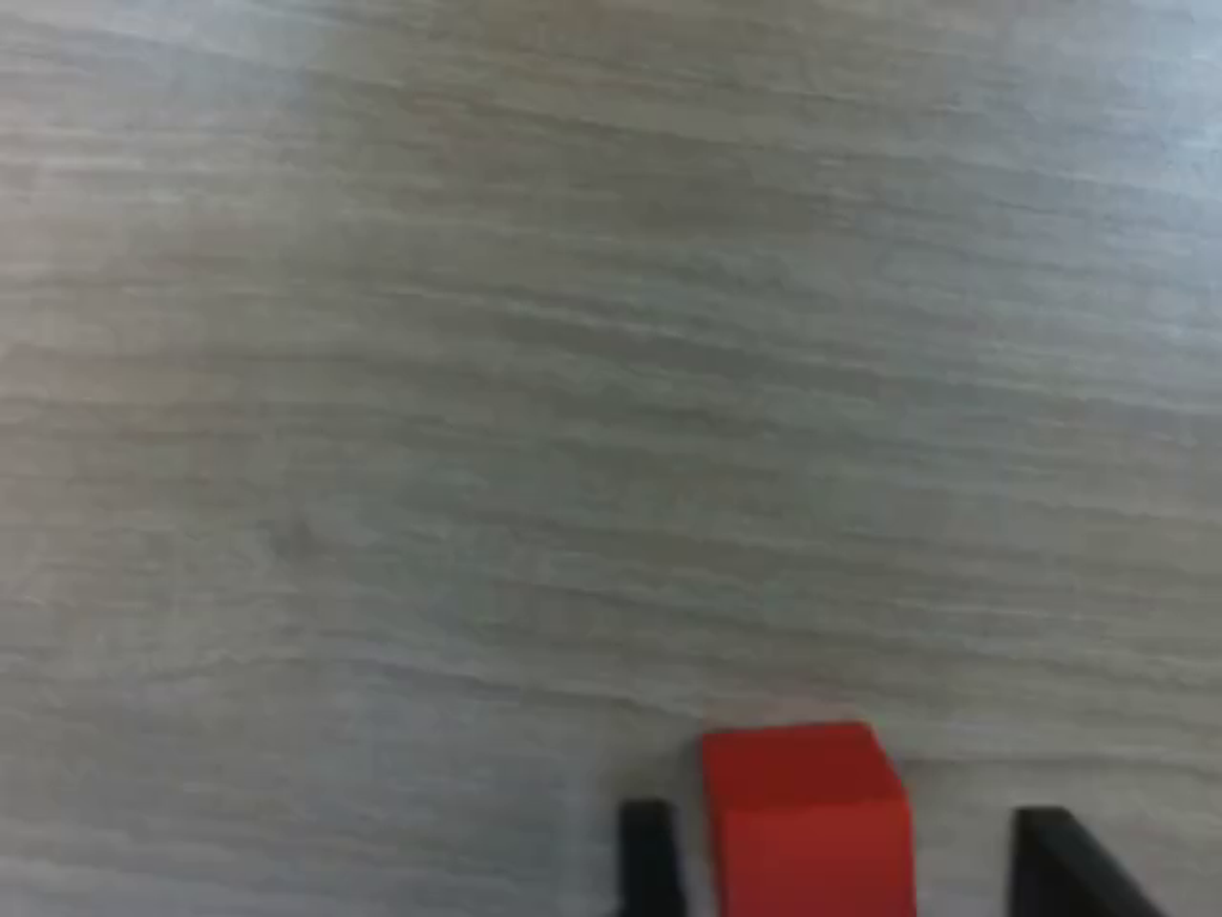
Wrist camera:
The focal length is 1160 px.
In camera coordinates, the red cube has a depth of 15.0 cm.
